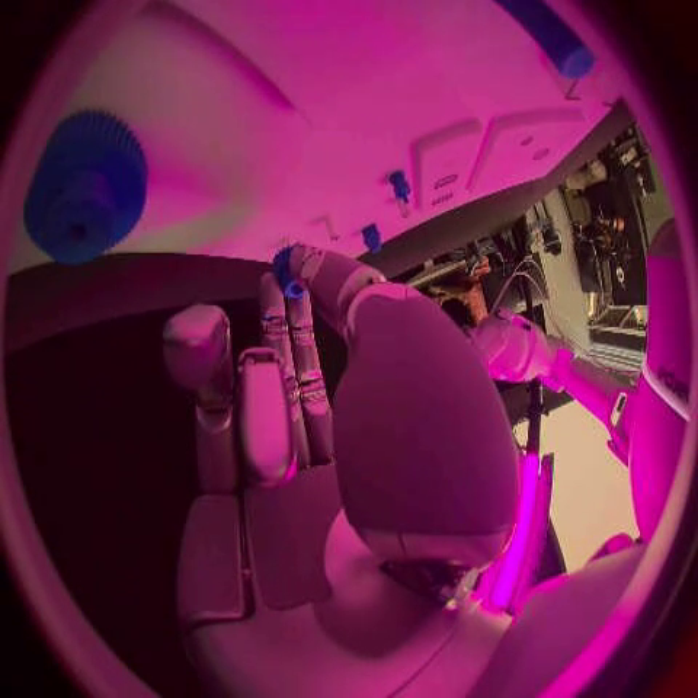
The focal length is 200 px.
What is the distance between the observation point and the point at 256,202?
11.7cm

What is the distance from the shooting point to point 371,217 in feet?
0.666

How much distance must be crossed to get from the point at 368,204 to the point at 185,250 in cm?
16.8

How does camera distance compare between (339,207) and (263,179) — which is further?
(339,207)

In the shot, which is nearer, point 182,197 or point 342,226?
point 182,197

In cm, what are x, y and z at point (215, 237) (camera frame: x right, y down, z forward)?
(-10.0, -7.1, 12.7)

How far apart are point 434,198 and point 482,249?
122.8cm

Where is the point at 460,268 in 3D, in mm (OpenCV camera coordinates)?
(926, -519, 1353)

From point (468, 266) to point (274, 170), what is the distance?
1.568 metres

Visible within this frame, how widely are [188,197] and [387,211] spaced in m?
0.194

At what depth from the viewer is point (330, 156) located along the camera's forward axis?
0.102 meters

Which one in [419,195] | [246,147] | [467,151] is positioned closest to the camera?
[246,147]

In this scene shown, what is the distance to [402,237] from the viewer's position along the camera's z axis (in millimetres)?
312

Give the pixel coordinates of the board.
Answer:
[364, 87]

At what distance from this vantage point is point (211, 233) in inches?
4.72

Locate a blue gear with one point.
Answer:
[86, 186]

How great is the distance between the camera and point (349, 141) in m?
0.094

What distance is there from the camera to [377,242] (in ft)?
0.754

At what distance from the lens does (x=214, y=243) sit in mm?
132
